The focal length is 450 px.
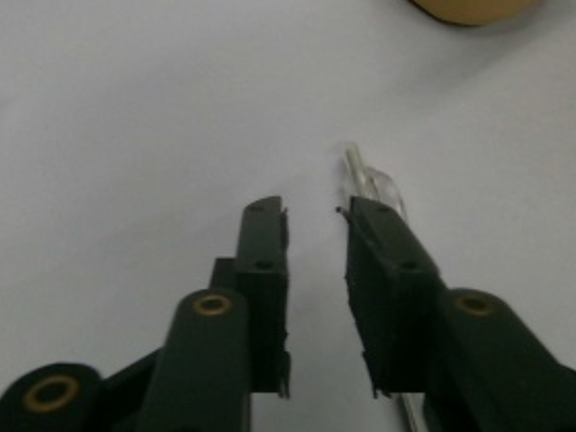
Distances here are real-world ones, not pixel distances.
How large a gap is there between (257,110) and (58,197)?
0.071 metres

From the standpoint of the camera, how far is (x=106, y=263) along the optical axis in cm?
13.0

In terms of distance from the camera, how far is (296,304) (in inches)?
5.18

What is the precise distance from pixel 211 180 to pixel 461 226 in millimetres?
82

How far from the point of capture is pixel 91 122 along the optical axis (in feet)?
0.485

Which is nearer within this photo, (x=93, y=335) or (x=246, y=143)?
(x=93, y=335)

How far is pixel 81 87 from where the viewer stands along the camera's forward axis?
153mm

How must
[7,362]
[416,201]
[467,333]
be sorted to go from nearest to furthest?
1. [467,333]
2. [7,362]
3. [416,201]

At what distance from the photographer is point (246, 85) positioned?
0.160 meters

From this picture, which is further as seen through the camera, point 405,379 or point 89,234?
point 89,234

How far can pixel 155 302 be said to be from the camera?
127 mm

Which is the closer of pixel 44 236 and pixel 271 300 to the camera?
pixel 271 300

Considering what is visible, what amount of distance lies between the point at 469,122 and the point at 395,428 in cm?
10.6

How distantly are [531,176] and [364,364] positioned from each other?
0.290 ft

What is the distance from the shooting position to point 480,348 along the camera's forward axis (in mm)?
63

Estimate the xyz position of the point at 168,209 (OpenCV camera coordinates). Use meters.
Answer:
(-0.037, -0.002, 0.139)

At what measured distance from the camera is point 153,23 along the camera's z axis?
0.167 m

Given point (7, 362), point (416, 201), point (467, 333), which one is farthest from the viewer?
point (416, 201)

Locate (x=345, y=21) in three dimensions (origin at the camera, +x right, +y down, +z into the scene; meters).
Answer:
(0.023, -0.077, 0.177)

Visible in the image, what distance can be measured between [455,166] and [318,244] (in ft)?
0.186

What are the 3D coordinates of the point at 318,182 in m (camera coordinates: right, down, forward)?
(0.010, -0.011, 0.148)

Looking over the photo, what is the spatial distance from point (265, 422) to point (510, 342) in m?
0.076

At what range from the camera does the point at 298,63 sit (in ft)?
0.546
